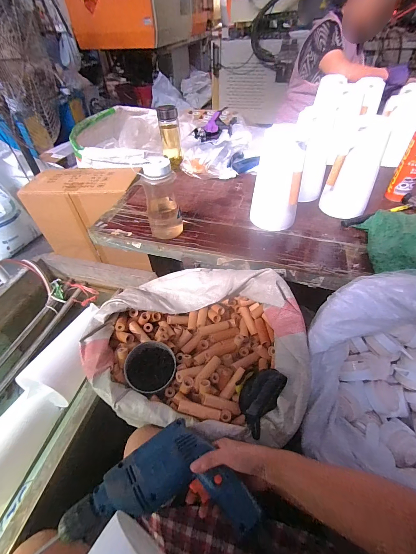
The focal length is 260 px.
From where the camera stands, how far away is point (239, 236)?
72.4cm

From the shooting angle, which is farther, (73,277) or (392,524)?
(73,277)

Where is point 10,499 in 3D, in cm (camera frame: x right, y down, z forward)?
(-37.9, 42.9, 50.5)

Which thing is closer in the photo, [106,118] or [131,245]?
[131,245]

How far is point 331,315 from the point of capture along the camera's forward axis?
543mm

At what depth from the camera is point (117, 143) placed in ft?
3.84

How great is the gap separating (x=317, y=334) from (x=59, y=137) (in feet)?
7.82

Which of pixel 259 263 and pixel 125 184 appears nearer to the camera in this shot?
pixel 259 263

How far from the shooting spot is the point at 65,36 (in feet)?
6.65

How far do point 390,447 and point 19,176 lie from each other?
1.88 meters

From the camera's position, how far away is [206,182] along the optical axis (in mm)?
944

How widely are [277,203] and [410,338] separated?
17.94 inches

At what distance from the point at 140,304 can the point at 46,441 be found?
358mm

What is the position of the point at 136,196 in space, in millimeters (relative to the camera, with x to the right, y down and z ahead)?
(-237, -268, 868)

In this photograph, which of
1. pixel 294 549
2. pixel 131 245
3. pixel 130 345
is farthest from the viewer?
pixel 131 245

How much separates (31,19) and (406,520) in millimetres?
2984

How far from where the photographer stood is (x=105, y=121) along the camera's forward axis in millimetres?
1290

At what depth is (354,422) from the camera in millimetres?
535

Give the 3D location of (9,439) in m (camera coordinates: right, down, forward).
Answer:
(-0.393, 0.321, 0.519)

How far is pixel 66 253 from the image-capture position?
1.10 m

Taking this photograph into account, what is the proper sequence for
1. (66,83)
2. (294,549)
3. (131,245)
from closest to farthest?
(294,549), (131,245), (66,83)

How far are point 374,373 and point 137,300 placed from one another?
1.908 feet

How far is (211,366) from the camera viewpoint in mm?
565
